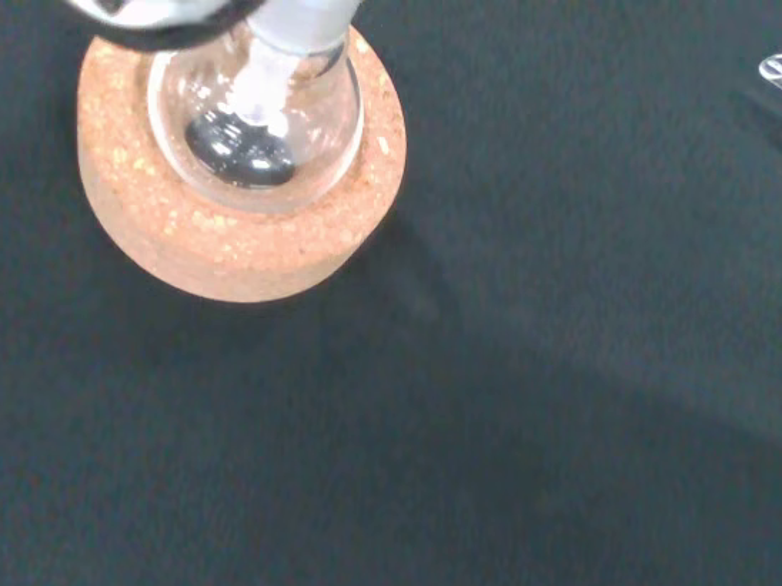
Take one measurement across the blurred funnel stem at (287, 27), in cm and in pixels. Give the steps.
True size ≈ 1.8 cm
Opposite edges: (251, 27), (347, 27)
Size in the image = 347 - 251 = 96 px
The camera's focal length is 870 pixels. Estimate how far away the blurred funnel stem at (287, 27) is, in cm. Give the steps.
Distance = focal length * true size / size in the image = 870 * 1.8 / 96 = 16.3 cm
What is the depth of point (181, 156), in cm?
20.2
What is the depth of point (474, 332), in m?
0.255
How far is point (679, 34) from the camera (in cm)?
31.4
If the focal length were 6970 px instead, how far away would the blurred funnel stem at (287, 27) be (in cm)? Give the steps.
Distance = focal length * true size / size in the image = 6970 * 1.8 / 96 = 130.7 cm
